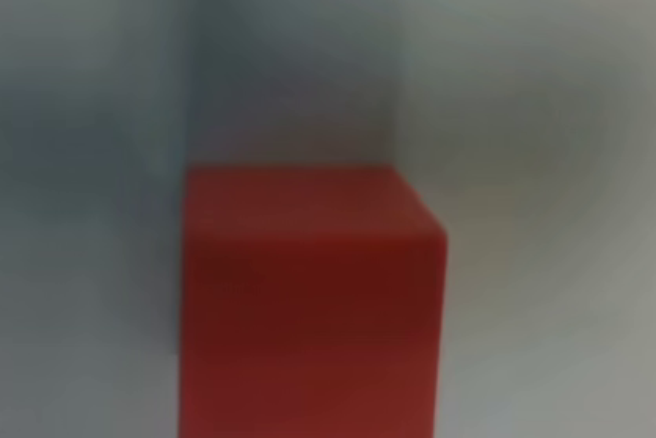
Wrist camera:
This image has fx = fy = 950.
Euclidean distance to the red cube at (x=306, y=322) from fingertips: 0.02m
